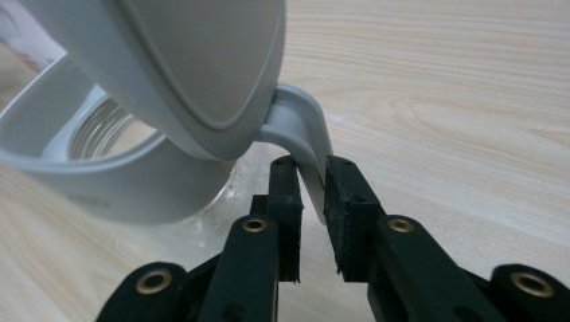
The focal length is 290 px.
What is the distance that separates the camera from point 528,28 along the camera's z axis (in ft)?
0.743

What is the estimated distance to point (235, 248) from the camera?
0.062 meters

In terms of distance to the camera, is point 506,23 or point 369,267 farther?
point 506,23

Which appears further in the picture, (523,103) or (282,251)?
(523,103)

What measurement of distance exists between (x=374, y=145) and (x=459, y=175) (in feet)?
0.168

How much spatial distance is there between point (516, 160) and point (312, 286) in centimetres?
13.5

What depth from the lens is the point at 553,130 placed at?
0.562 feet

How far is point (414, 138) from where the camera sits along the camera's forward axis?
0.614 ft

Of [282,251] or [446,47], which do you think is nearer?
[282,251]

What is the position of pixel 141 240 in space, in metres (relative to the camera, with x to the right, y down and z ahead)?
(-0.090, 0.050, 0.183)

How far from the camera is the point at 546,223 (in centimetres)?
14.3

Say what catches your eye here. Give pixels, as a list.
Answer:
- jar (133, 134)

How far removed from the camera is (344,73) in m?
0.238

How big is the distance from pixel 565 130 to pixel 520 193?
0.055 m

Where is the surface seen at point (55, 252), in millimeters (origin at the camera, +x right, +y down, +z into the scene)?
(-150, 61, 190)

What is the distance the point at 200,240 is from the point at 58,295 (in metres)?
0.090

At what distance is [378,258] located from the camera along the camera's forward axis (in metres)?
0.071

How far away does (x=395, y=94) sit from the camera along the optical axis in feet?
0.698
